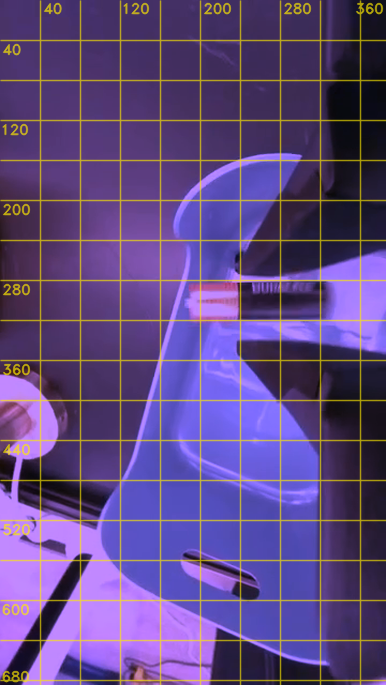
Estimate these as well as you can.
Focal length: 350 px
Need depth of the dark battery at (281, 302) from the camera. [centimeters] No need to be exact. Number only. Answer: 10
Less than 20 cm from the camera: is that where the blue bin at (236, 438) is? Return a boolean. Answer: false
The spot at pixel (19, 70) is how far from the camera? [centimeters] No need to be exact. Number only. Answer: 28
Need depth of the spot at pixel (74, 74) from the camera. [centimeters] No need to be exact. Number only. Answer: 27
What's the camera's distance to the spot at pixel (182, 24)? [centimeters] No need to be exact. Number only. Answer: 24
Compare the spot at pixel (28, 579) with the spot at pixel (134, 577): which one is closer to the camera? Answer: spot at pixel (134, 577)
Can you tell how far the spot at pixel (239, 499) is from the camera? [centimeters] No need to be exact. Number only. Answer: 33
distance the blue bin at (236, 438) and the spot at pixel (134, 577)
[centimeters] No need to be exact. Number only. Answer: 14
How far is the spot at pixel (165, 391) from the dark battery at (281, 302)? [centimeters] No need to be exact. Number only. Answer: 19
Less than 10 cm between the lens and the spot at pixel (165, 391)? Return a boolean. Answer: false
